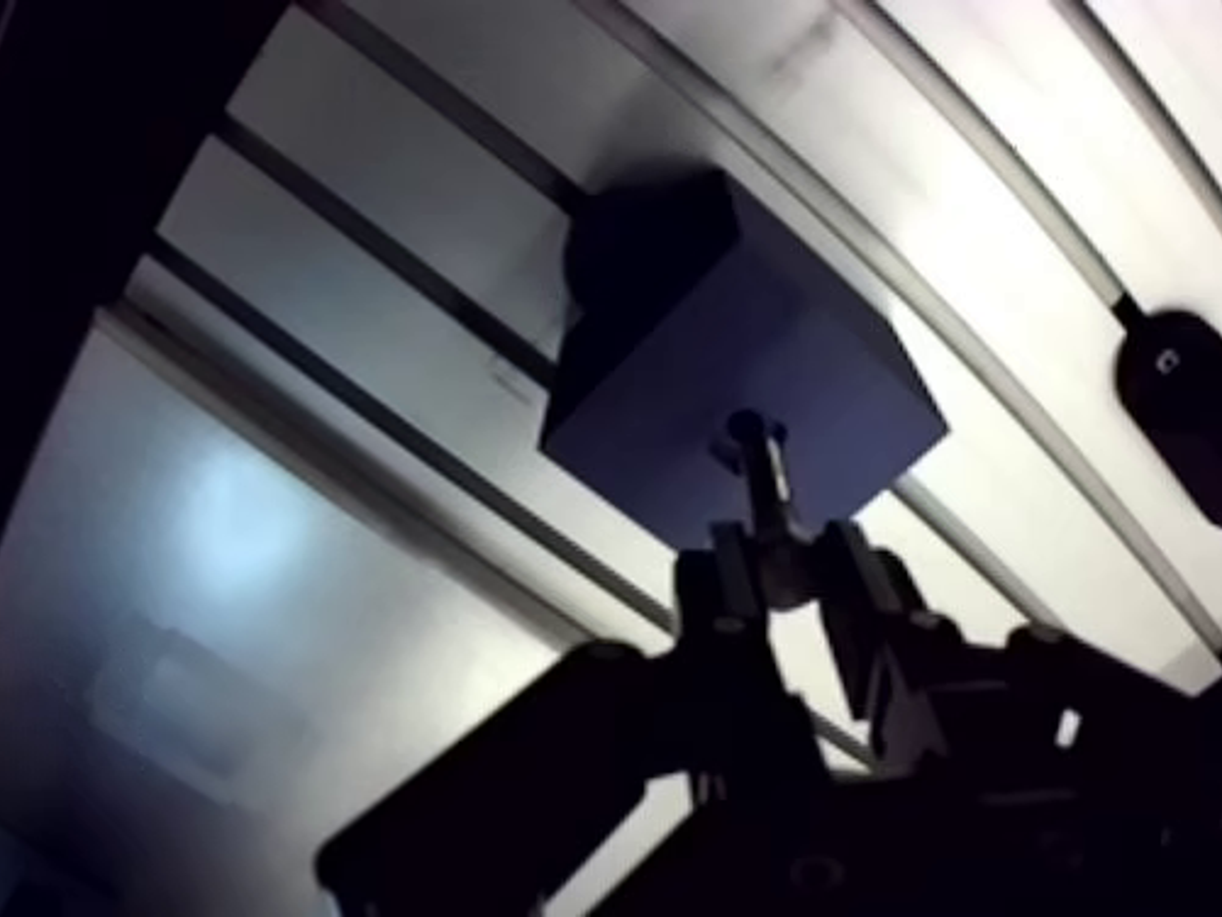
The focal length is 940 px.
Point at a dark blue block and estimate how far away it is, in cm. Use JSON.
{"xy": [725, 325], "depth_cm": 21.4}
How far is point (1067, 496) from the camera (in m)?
0.316
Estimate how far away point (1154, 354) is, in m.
0.276
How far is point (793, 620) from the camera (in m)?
0.350
